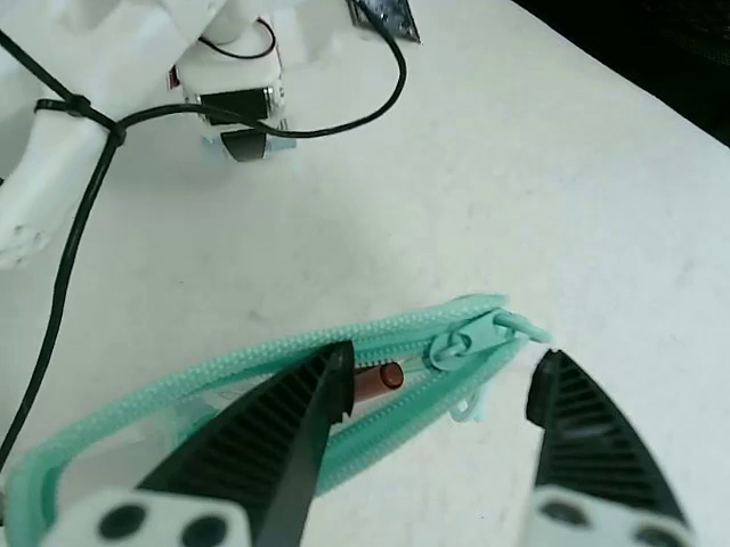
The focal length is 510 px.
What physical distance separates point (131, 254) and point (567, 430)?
0.309m

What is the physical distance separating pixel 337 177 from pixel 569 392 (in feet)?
0.935

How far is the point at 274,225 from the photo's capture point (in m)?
0.354

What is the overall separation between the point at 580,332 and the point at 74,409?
326mm

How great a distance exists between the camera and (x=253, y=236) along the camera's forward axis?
0.349 meters

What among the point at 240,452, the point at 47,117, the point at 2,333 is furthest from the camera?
the point at 2,333

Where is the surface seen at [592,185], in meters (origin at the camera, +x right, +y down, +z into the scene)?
(0.165, -0.068, 0.395)

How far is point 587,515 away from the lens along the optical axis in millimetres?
77

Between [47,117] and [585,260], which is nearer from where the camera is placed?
[47,117]

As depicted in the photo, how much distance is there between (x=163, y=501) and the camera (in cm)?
7.7

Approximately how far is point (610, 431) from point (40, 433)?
12.47 inches

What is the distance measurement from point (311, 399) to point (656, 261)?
352 millimetres

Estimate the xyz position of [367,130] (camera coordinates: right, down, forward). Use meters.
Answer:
(-0.007, -0.107, 0.385)

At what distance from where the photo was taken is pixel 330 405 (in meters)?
0.121

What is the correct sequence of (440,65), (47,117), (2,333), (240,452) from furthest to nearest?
1. (440,65)
2. (2,333)
3. (47,117)
4. (240,452)

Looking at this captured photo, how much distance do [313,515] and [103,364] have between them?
0.156 m

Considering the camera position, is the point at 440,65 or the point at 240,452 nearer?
the point at 240,452

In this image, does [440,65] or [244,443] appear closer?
[244,443]

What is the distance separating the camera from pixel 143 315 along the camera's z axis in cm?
32.5

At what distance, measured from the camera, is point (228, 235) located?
0.347 meters

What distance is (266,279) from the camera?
34.2 centimetres

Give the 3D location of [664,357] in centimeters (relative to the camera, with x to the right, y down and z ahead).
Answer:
(20.1, 5.8, 36.1)

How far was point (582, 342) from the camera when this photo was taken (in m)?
0.357
